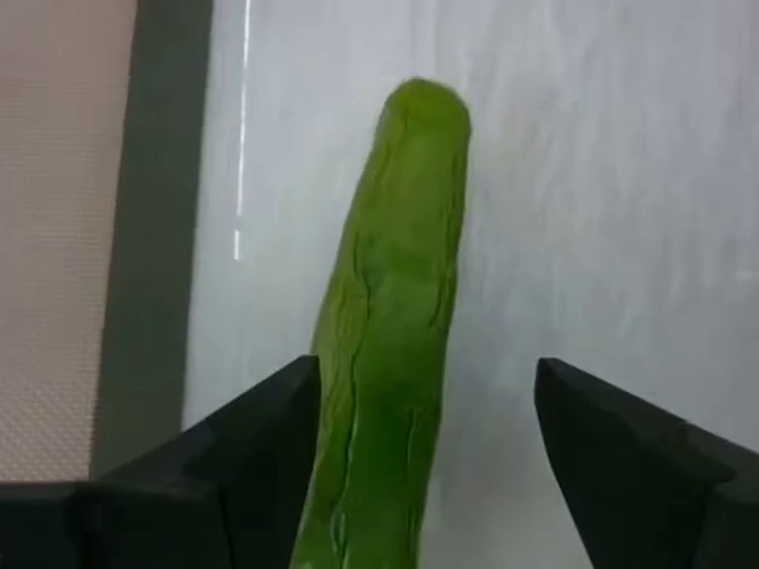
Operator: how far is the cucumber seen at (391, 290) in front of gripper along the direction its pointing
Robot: About 1.9 cm
